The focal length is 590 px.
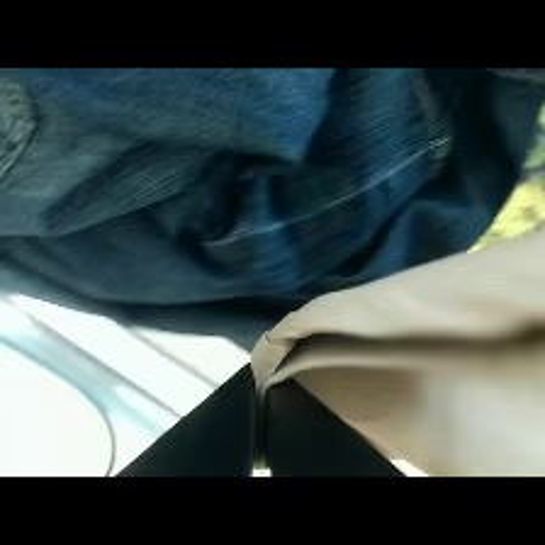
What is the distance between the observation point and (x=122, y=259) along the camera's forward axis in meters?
0.29

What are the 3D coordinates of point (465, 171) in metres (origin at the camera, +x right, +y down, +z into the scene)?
(0.111, -0.058, 0.307)

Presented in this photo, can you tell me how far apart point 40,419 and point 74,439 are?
0.092 ft

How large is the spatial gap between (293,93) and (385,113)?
75mm

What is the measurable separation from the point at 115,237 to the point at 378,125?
138mm

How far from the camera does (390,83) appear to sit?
11.03 inches

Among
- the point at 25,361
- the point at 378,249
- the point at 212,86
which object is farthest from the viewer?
the point at 25,361

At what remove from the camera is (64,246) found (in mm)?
290

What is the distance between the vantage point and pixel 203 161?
250 millimetres

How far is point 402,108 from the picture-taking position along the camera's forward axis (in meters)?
0.29

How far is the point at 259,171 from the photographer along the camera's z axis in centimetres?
26.5

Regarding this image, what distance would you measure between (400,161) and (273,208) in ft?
0.23

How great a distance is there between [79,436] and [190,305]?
0.16 metres

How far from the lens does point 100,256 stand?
0.29 m

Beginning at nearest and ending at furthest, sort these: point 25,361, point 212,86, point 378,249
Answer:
point 212,86 < point 378,249 < point 25,361

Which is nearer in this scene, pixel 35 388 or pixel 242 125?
pixel 242 125

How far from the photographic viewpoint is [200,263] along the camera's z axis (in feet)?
0.93

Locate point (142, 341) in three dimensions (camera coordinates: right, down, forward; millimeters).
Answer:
(-76, 40, 394)

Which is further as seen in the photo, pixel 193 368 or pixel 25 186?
pixel 193 368

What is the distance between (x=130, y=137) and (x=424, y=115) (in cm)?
15.1

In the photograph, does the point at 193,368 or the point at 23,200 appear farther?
the point at 193,368

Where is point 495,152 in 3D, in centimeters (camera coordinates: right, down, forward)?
(12.7, -6.9, 30.8)

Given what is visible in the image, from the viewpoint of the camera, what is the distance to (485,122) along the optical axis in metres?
0.31
